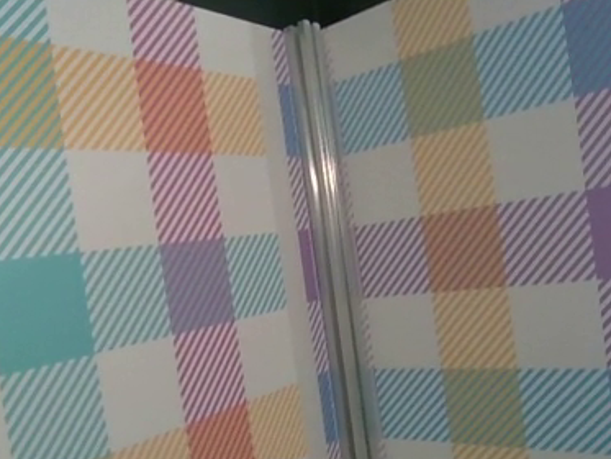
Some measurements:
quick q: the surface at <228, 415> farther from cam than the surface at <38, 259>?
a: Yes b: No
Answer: a
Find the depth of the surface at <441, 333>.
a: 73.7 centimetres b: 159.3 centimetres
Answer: a
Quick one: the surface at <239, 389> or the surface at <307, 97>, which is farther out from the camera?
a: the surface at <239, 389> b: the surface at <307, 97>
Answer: b
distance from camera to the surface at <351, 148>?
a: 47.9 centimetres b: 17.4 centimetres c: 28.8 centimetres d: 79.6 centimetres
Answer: d
